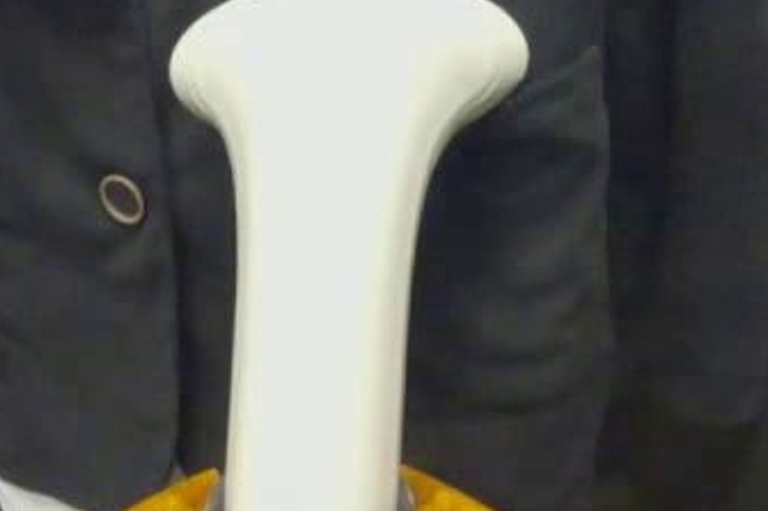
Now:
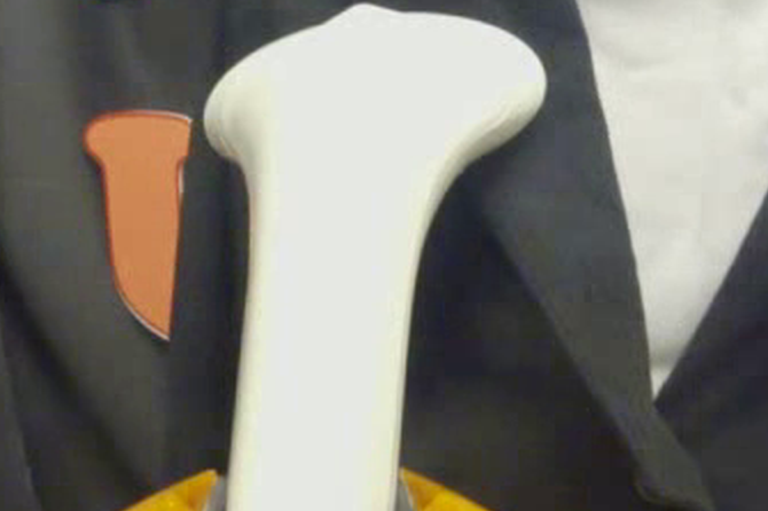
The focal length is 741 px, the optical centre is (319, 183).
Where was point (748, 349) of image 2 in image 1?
out of view
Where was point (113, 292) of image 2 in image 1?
out of view
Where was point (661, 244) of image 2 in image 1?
out of view
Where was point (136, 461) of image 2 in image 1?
out of view
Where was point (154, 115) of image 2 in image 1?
out of view
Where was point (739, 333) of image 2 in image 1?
out of view
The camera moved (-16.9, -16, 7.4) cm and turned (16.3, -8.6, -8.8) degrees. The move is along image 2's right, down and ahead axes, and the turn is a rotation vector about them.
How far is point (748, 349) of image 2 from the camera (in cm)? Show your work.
Same point in image 1: out of view, so can't triangulate
Depth by eye ≈ 21.0 cm
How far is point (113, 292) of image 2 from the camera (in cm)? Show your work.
Same point in image 1: out of view, so can't triangulate
Depth by eye ≈ 81.4 cm
